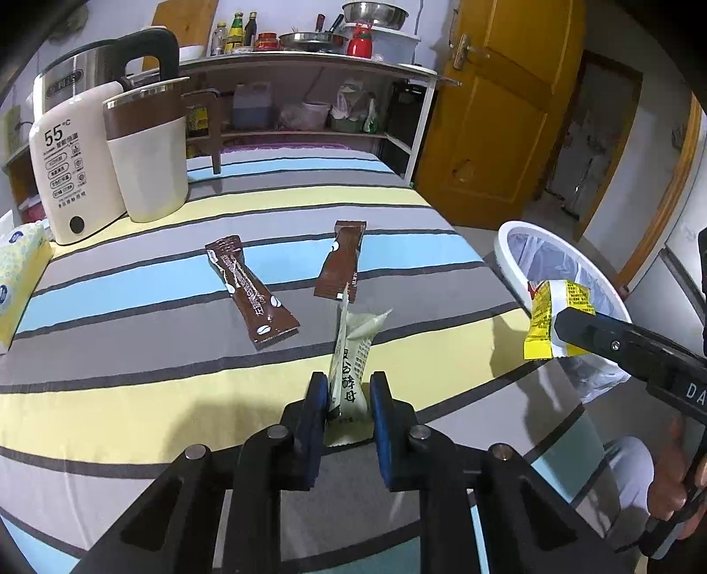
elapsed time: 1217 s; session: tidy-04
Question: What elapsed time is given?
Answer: The elapsed time is 1217 s.

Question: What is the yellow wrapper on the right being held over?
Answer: A white bin

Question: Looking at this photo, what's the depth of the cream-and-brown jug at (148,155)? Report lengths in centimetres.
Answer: approximately 15.9 cm

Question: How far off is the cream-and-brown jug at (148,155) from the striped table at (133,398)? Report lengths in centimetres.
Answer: approximately 19.9 cm

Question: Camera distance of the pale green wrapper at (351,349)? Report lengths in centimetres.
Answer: approximately 13.1 cm

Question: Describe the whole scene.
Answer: A table with a striped cloth holds brown packets, a pale wrapper, a mug and a white appliance. One gripper is around the pale wrapper while another, held by a person on the right, carries a yellow wrapper above a bin. Behind the table are shelves of kitchen items and an open wooden door.

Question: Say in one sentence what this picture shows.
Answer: Two black grippers handle small wrappers at a striped table, with a lined bin beside it.

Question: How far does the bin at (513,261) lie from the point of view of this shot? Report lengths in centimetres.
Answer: approximately 23.5 cm

